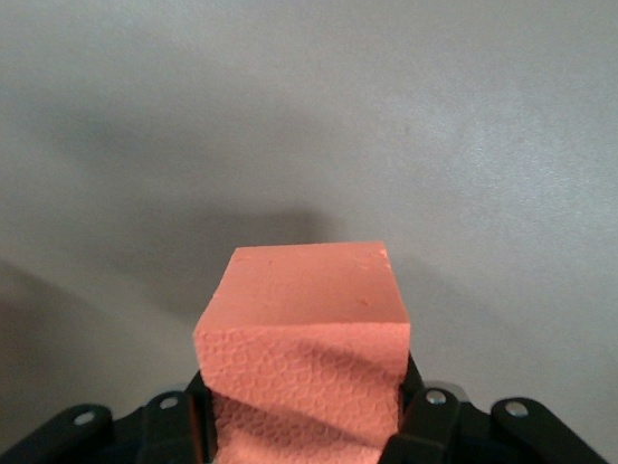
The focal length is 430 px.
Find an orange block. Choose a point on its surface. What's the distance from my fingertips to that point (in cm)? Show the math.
Where the fingertips would meet: pixel (312, 355), depth ≈ 16.4 cm
Orange block: pixel (302, 332), depth ≈ 11.9 cm
Ahead = object depth − fingertip depth = 11.9 − 16.4 = -4.5 cm
Right of the fingertips ≈ 0.0 cm
Down from the fingertips ≈ -2.2 cm
Total distance = √(ahead² + right² + down²) = √((-4.5)² + 0.0² + (-2.2)²) = 5.0 cm
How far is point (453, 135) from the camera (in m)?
0.220
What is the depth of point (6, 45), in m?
0.213
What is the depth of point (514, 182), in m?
0.223
